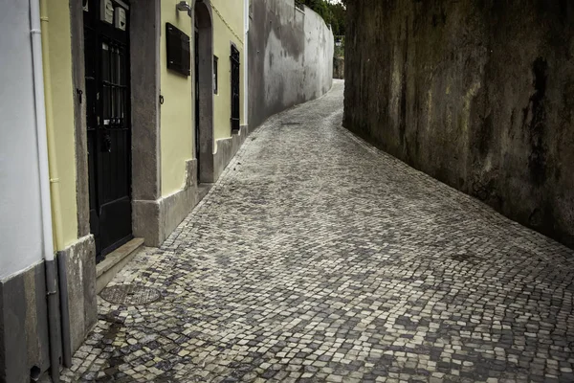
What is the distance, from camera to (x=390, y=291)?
4910 millimetres

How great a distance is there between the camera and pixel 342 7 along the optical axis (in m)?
38.6

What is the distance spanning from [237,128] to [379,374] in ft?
34.6

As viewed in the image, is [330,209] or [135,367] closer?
[135,367]

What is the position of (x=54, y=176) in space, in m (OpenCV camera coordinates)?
(-1.44, -0.09, 3.42)

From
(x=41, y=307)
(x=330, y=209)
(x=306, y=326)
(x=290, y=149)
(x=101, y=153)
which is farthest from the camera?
(x=290, y=149)

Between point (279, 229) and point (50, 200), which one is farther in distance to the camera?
point (279, 229)

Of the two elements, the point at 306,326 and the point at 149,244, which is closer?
the point at 306,326

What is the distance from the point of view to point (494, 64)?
797cm

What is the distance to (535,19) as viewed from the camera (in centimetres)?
682

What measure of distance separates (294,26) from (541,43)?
684 inches

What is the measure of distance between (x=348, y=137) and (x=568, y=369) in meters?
12.4

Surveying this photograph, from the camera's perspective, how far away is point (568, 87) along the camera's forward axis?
615 cm

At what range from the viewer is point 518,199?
24.2ft

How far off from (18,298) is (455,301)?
11.0 feet

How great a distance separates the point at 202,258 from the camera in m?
5.97

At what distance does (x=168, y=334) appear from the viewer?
411cm

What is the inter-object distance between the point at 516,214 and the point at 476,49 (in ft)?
8.91

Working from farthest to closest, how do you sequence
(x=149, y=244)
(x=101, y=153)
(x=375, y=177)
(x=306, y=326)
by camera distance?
(x=375, y=177), (x=149, y=244), (x=101, y=153), (x=306, y=326)

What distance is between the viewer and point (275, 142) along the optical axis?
14.9 meters

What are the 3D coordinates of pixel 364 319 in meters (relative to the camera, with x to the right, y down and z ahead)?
(0.61, 1.00, 4.32)

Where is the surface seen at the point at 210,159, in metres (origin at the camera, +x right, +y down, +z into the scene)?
(-1.39, -0.59, 10.10)

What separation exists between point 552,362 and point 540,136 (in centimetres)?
388
